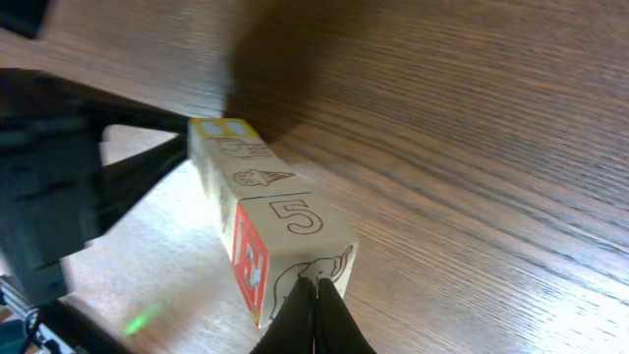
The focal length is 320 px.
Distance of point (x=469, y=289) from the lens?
6.2 inches.
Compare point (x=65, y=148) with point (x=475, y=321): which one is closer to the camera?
Point (x=65, y=148).
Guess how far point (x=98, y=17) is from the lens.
8.7 inches.
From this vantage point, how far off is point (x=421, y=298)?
6.7 inches.
